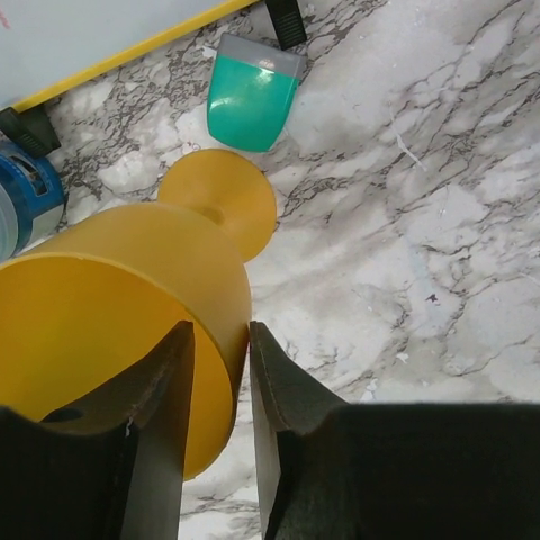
### Which side of the teal eraser needs a block so the yellow cup can't slide sideways into it, right or left, from the camera's view? Return JSON.
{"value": "left"}

### If my eyes are on the teal eraser and I'm where the camera is, should I glance left or right to spot the yellow cup? Return JSON.
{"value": "left"}

